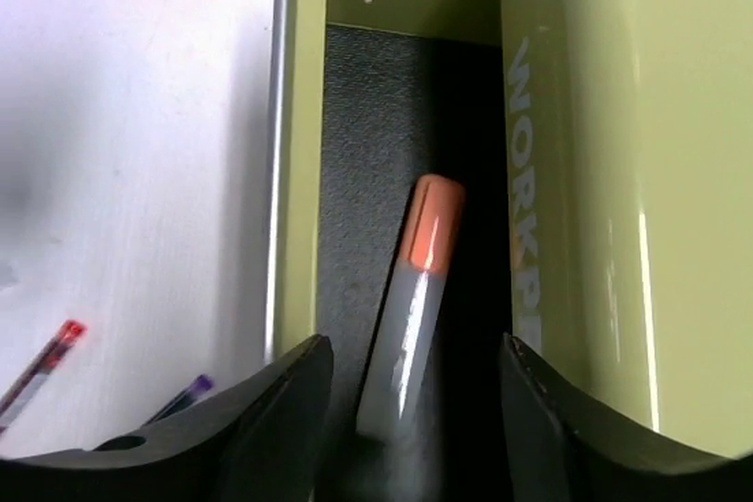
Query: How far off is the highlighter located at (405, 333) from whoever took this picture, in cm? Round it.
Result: 24 cm.
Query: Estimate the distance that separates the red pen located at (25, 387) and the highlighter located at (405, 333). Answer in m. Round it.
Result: 0.20 m.
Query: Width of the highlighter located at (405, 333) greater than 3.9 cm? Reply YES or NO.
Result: NO.
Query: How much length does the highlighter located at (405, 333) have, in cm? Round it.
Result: 12 cm.
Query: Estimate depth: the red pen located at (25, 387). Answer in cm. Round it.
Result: 26 cm.
